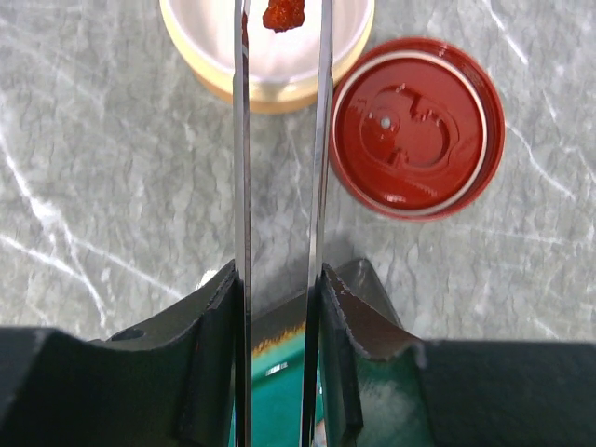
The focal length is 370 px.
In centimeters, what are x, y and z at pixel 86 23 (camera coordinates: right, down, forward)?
(-13.3, -12.7, 22.7)

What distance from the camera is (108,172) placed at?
232 mm

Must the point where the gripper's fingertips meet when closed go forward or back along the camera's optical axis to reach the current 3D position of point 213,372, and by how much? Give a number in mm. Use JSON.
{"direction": "back", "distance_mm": 72}

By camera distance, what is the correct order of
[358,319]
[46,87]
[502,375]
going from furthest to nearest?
[46,87] → [358,319] → [502,375]

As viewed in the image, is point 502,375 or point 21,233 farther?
point 21,233

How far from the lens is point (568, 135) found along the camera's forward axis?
26.2 centimetres

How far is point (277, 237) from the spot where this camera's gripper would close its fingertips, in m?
0.10

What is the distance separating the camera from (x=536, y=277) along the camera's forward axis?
0.26m

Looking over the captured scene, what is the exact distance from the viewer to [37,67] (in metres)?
0.23

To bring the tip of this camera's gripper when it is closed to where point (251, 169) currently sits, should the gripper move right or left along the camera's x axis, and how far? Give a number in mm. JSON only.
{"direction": "left", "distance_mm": 24}

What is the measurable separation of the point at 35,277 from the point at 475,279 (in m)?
0.30

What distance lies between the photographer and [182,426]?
0.07 m

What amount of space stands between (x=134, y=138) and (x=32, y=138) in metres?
0.06

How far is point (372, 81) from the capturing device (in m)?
0.24

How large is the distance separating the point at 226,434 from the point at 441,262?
0.673 ft

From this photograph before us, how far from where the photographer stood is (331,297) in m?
0.10

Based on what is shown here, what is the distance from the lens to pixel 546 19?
257 mm

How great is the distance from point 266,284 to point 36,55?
0.20m

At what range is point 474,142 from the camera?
0.810ft

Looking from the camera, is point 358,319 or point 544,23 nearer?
point 358,319

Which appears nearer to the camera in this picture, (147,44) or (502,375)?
(502,375)

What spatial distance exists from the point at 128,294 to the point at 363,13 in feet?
0.72

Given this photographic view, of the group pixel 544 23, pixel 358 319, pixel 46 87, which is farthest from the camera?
pixel 544 23

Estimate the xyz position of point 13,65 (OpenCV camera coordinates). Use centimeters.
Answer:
(-17.6, -10.0, 22.4)

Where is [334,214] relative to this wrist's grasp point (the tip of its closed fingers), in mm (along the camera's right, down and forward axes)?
(32, -25, 98)

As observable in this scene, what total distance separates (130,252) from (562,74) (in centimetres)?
32.6

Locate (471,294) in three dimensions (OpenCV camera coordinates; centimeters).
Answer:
(12.5, 4.9, 25.9)
